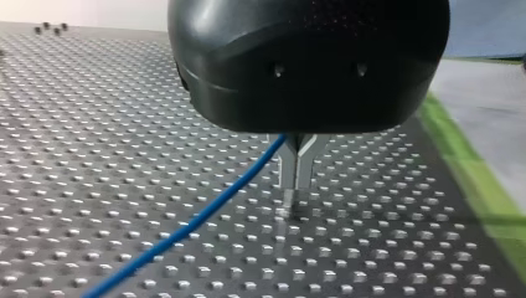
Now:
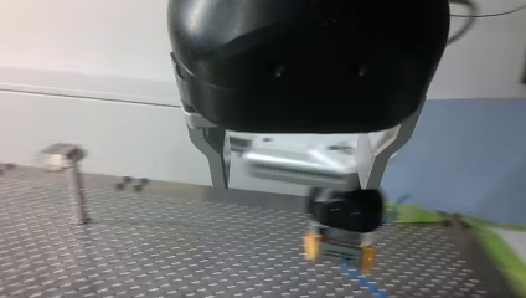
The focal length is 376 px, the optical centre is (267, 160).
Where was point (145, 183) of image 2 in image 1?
[65, 28]
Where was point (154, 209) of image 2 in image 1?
[73, 44]
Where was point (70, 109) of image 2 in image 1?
out of view
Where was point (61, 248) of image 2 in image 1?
out of view
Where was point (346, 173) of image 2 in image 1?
out of view
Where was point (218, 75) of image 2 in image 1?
on the gripper
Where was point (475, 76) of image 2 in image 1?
out of view
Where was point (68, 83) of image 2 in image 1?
out of view
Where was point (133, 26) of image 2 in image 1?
out of view
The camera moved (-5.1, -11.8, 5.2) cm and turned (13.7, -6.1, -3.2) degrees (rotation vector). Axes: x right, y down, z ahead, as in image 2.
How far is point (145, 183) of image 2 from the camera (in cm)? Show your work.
In image 1: (65, 28)
Lens distortion: small
Without the rotation = (65, 28) rotated by (-13.7, 6.1, 3.2) degrees = (128, 118)
Disparity in y = 118 - 183 = -65 px
Pixels from centre = 118 - 160 = -42 px
Depth = (focal length * move down - pixels from centre * move ahead) / disparity = (376 * (-11.8) - (-42) * 5.2) / (-65) = (-4436.8 - (-218.4)) / (-65) = -4218.4 / (-65) = 64.9 cm
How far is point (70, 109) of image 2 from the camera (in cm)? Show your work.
In image 1: out of view, so can't triangulate
Estimated depth: about 110.6 cm
